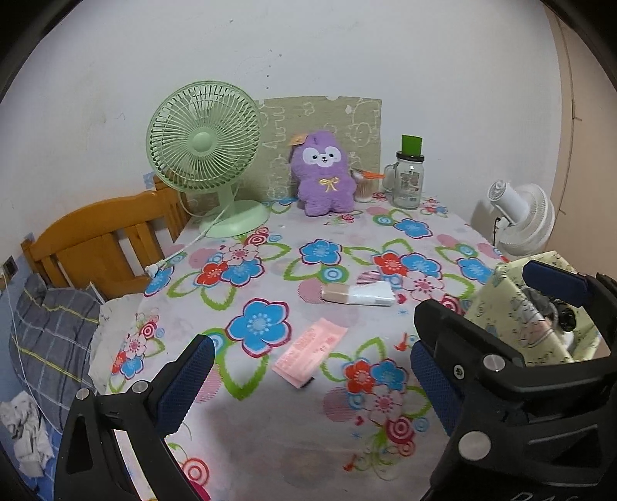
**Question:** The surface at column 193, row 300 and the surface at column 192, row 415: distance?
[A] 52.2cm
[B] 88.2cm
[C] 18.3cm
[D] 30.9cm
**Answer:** C

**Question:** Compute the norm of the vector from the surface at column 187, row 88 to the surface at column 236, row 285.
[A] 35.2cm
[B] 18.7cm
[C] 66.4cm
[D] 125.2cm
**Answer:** A

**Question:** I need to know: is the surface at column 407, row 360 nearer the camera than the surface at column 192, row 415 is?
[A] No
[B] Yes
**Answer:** A

